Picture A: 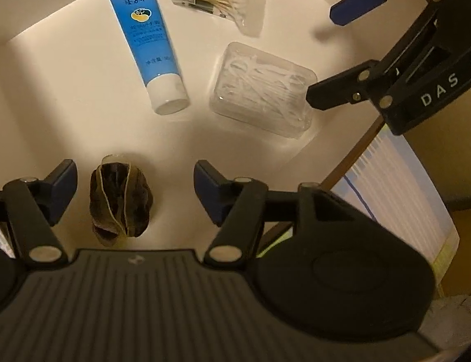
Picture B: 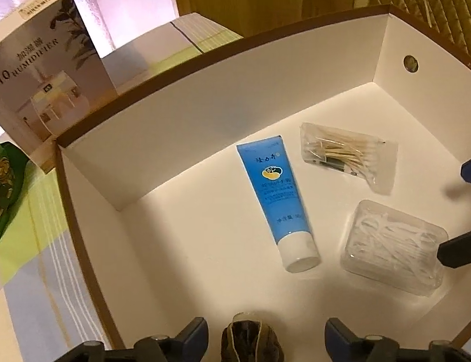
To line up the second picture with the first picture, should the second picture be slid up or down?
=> Up.
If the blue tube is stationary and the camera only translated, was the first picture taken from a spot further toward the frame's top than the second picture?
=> No.
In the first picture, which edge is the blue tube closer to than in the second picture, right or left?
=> Left.
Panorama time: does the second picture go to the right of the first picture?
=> No.
